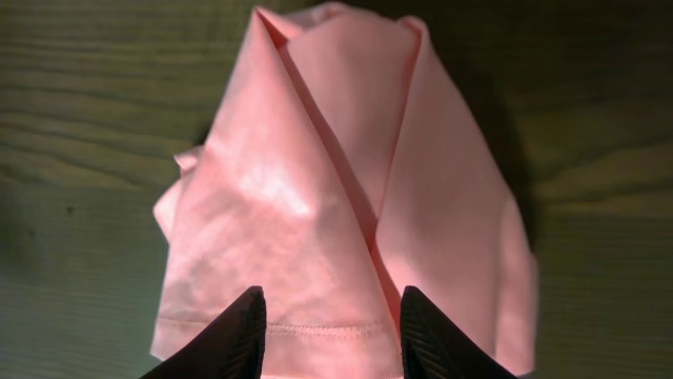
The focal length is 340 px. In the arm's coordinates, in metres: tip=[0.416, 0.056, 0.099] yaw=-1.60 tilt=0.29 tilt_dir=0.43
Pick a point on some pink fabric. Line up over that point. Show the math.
Pink fabric: at (338, 203)
Going straight down, the gripper lands at: (359, 216)
Error right in the picture ≈ -0.005 m
Error up in the picture ≈ 0.021 m
Picture right, in the arm's axes = (cos(yaw), sin(yaw)) = (cos(-1.60), sin(-1.60)) = (-0.029, -1.000)
Picture up, in the arm's axes = (-sin(yaw), cos(yaw)) = (1.000, -0.029)
Move = error right * picture right + error up * picture up = -0.005 * (-0.029, -1.000) + 0.021 * (1.000, -0.029) = (0.021, 0.004) m
Goal = tip + move = (0.416, 0.056) + (0.021, 0.004) = (0.437, 0.060) m
Distance to move = sqrt(0.021^2 + 0.004^2) = 0.021 m
Lined up to begin with (within 0.02 m)? 0.021 >= 0.02, so no
